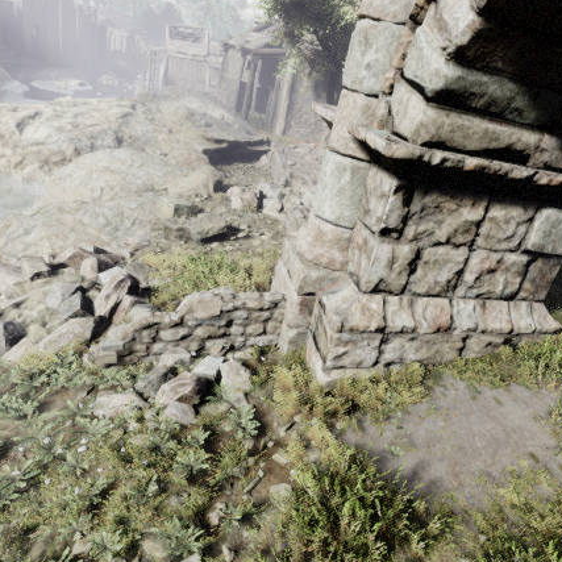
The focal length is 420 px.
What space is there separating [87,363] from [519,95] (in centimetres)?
529

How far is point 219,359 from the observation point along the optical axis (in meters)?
4.80

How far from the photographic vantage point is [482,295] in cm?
463

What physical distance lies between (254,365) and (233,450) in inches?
48.8

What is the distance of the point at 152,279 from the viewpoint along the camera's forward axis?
6.97 meters

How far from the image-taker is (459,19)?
9.30 feet

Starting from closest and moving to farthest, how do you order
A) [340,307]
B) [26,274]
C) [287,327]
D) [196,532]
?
[196,532] → [340,307] → [287,327] → [26,274]

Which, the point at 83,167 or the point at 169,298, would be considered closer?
the point at 169,298

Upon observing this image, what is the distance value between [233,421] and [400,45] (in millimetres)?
3746

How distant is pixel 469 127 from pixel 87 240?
7.16 meters

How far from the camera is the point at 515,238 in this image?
14.2ft

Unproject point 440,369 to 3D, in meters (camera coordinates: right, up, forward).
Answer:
(1.82, -1.00, 4.67)

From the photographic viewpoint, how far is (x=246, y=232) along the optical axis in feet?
29.0

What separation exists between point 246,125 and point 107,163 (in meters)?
16.3

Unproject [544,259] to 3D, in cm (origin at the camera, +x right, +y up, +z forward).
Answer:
(305, 24, 456)

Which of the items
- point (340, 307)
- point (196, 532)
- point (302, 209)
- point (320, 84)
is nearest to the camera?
point (196, 532)

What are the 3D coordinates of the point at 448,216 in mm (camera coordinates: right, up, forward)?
(1671, 644, 4001)

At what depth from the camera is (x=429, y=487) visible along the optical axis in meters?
3.44

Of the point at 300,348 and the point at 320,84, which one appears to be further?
the point at 320,84

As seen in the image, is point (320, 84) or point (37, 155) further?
point (320, 84)

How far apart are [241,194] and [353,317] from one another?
683cm

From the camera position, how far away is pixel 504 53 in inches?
115

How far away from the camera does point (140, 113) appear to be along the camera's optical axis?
57.9ft
